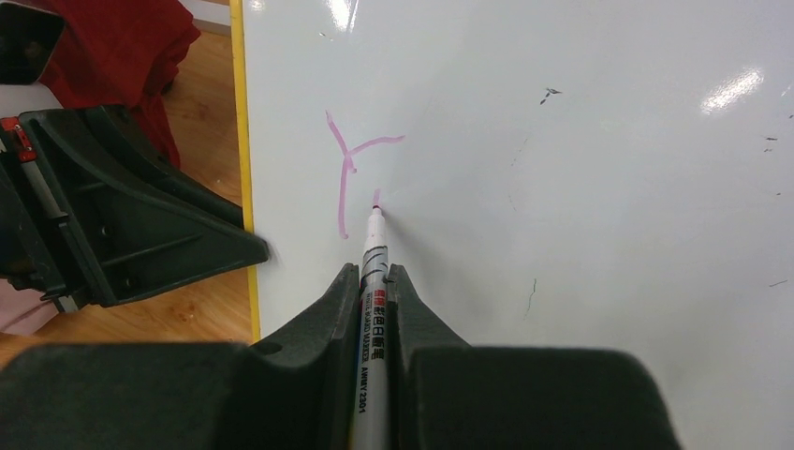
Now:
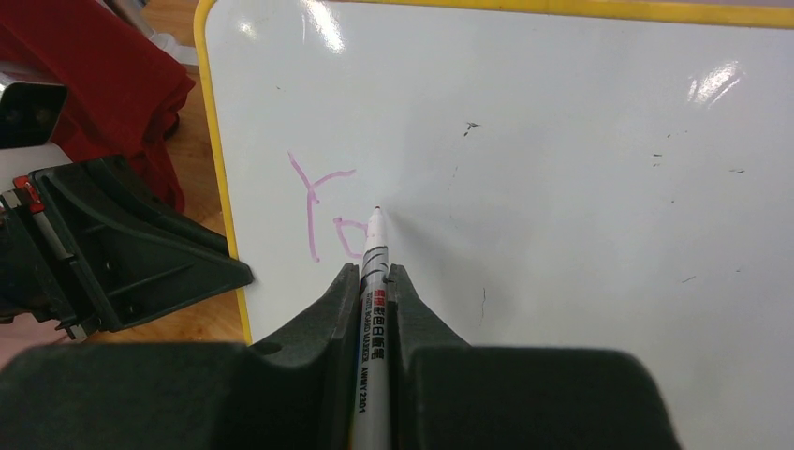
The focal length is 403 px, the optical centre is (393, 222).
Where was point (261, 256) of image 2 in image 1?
[280, 230]
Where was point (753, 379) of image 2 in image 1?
out of view
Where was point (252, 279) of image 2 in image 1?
[268, 256]
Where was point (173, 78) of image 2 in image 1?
[178, 23]
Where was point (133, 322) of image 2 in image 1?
[129, 298]
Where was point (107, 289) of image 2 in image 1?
[101, 257]
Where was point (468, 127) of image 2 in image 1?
[547, 94]
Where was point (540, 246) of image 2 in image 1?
[611, 235]
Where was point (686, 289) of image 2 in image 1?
[773, 291]
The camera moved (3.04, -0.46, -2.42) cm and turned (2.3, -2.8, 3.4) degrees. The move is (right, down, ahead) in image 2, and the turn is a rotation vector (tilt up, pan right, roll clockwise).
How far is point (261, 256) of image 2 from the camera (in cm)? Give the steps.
In image 1: (280, 230)
Lens distortion: small
Corrected for the turn = (280, 230) rotated by (-2.3, 2.8, -3.4) degrees = (302, 252)
Parallax in x = 302 - 261 = 41 px
Pixels from centre = 302 - 393 = -91 px
Depth = (focal length × move right - pixels from centre × move ahead) / parallax = (403 × 3.04 - (-91) × (-2.42)) / 41 = (1225.12 - 220.22) / 41 = 1004.9 / 41 = 24.5 cm
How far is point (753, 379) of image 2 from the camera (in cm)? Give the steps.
In image 1: out of view, so can't triangulate
Estimated depth ≈ 17.4 cm
